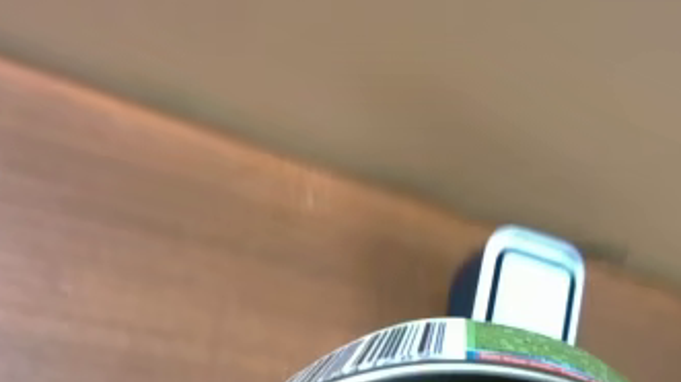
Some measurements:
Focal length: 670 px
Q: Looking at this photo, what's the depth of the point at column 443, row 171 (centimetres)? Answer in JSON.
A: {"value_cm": 56.4}
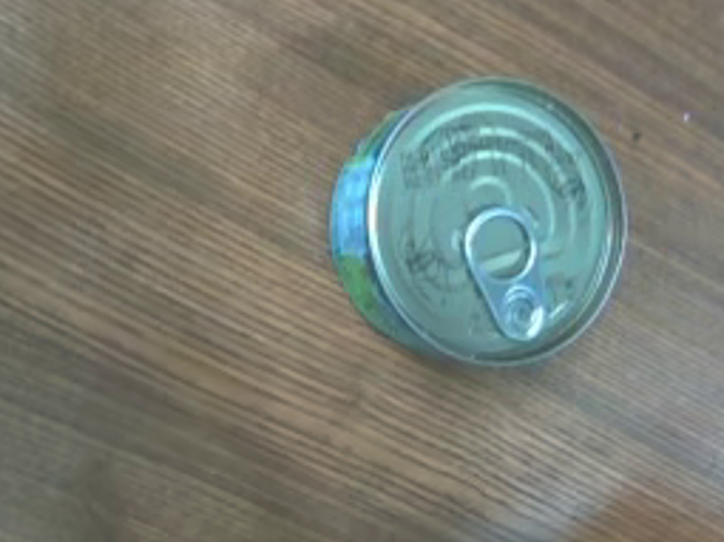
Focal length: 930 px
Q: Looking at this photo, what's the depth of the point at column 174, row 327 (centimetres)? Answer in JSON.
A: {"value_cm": 24.9}
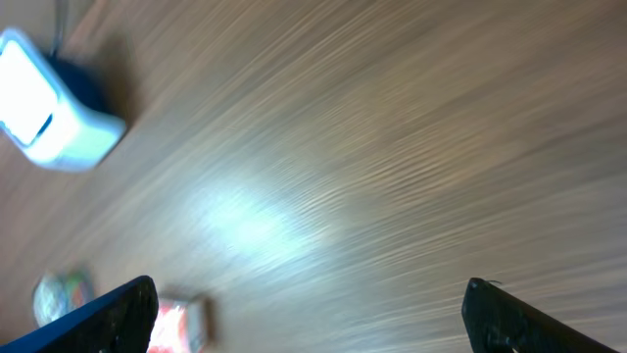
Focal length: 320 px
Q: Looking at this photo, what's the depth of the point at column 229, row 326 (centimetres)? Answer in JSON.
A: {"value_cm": 31.1}
